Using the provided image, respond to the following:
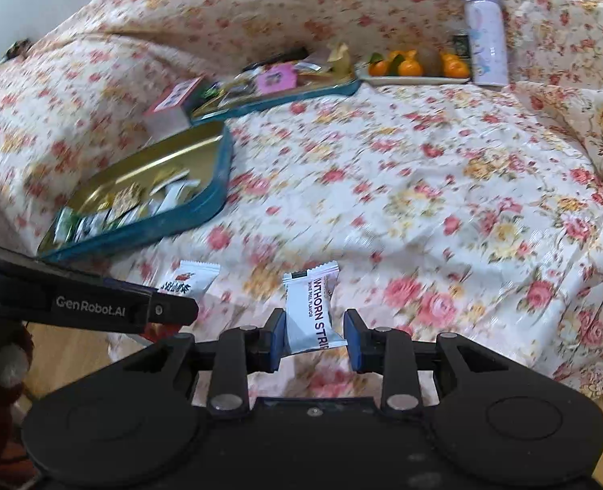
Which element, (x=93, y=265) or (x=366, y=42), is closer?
(x=93, y=265)

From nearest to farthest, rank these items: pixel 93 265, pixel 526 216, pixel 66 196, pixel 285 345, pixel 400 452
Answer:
pixel 400 452
pixel 285 345
pixel 526 216
pixel 93 265
pixel 66 196

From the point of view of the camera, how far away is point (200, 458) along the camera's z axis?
40mm

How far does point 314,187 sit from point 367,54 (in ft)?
1.377

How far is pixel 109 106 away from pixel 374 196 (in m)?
0.524

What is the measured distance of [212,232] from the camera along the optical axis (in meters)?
0.278

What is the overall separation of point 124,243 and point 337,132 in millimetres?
284

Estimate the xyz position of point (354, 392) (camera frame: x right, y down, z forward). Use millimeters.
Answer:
(35, 100, 184)

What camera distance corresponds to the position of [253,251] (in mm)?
259

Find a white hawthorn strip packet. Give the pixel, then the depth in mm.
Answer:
(309, 312), 144 mm

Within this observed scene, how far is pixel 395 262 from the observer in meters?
0.221

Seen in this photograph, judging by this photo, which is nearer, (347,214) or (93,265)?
(347,214)

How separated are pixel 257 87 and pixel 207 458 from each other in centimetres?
51.7

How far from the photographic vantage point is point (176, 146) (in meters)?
0.430

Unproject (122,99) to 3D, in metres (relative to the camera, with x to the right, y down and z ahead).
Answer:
(-0.361, -0.287, 0.469)

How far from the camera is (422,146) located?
0.288 meters

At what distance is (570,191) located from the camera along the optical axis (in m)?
0.191

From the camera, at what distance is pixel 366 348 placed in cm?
9.3
